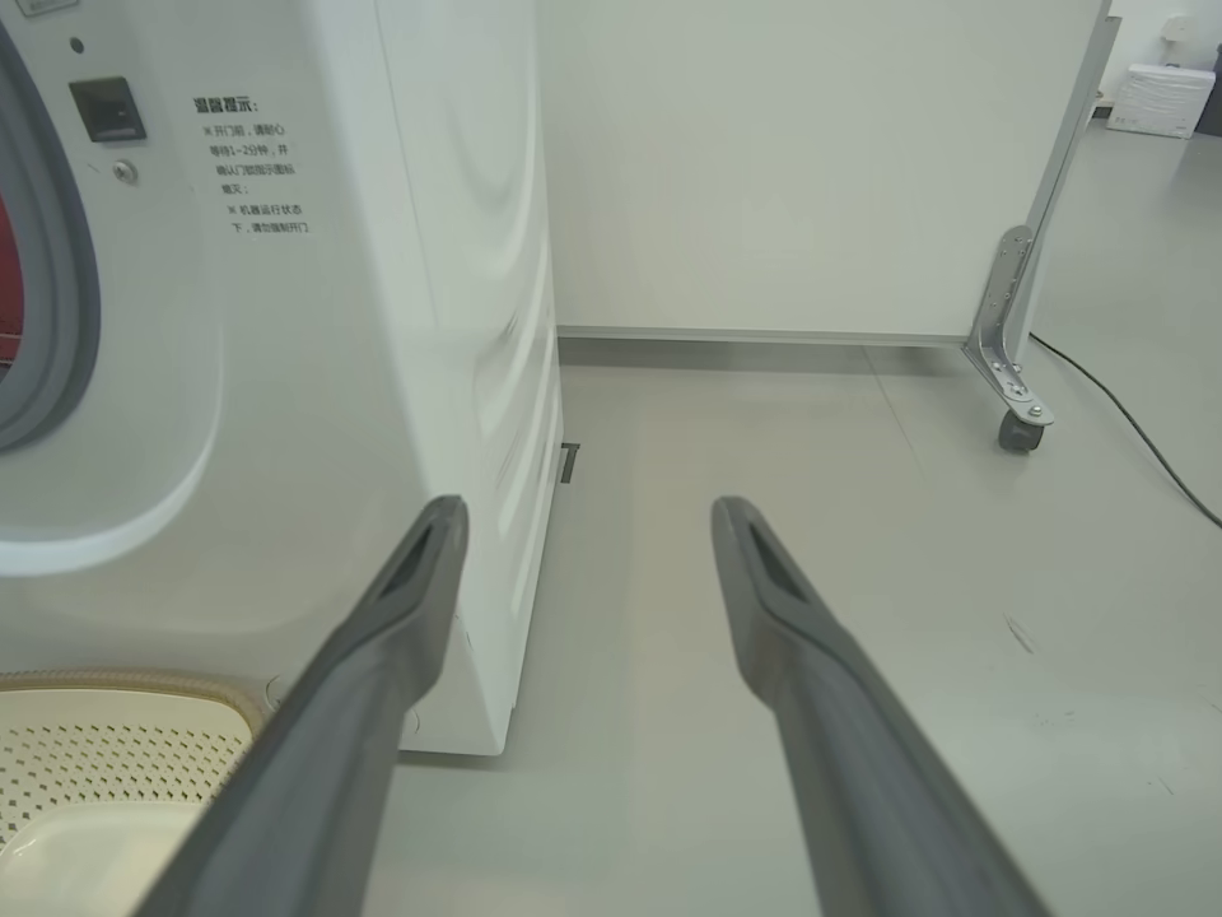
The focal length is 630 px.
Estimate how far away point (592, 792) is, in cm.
45.5
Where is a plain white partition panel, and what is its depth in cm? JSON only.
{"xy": [796, 166], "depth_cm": 71.7}
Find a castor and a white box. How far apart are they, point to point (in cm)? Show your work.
Castor: at (1015, 429), depth ≈ 73.6 cm
White box: at (1152, 101), depth ≈ 199.4 cm
Gap in the image plane ≈ 185.5 cm
Depth gap = 199.4 - 73.6 = 125.8 cm
Straight-line distance = √(gap in the image plane² + depth gap²) = √(185.5² + 125.8²) = 224.1 cm
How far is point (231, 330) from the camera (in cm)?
24.4
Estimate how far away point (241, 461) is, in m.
0.288
